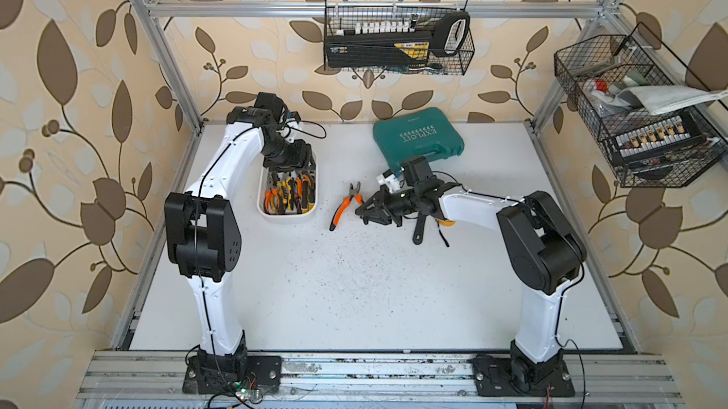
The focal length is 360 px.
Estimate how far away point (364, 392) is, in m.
0.747
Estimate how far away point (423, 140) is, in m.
1.119
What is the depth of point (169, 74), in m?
1.090
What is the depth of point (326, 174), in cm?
108.7
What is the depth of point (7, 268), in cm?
57.9
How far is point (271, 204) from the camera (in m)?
1.017
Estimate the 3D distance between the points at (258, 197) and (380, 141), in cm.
41.4
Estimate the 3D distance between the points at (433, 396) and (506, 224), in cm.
44.2
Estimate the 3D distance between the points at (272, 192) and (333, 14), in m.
0.509
